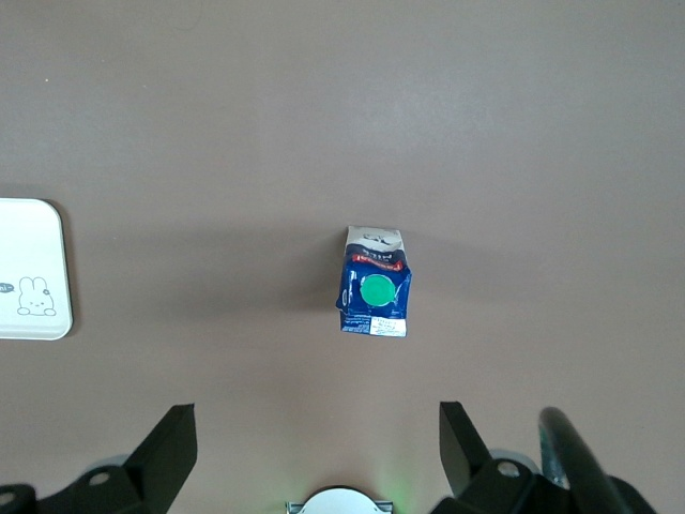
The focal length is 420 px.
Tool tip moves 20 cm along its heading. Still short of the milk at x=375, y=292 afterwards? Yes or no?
Yes
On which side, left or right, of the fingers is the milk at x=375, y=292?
right
